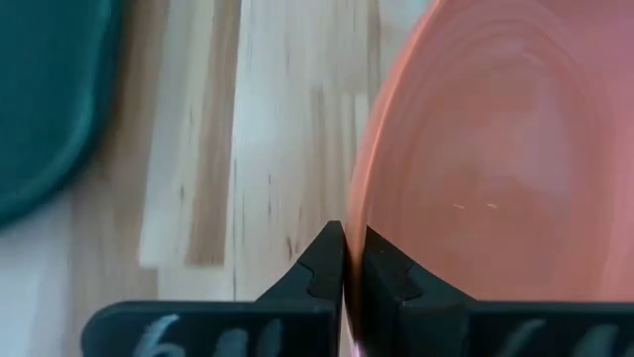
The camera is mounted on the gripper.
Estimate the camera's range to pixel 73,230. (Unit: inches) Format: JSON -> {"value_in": 6.6}
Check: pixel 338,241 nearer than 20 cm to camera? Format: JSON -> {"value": true}
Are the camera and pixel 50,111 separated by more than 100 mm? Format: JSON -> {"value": true}
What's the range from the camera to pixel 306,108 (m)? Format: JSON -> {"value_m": 0.212}
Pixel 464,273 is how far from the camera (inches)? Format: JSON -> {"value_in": 5.2}
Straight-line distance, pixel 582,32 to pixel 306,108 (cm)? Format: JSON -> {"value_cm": 14.4}
